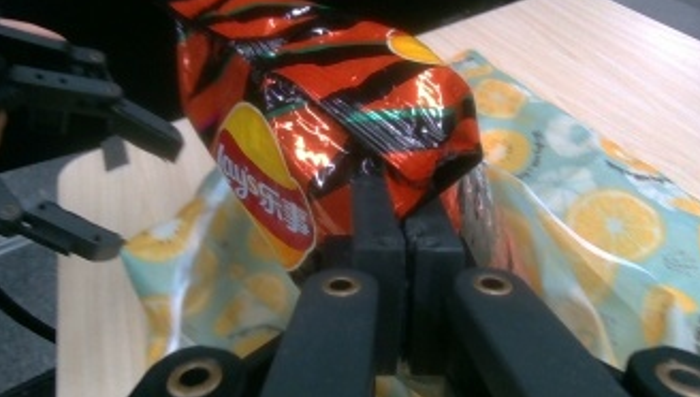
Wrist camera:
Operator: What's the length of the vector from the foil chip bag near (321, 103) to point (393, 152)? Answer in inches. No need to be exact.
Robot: about 1 inch
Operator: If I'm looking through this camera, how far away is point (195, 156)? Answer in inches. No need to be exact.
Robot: about 16 inches
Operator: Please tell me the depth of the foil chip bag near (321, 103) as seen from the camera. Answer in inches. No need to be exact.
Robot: about 4 inches
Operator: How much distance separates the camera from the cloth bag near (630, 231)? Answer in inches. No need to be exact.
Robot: about 11 inches
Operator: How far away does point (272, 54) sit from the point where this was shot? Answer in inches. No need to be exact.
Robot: about 5 inches
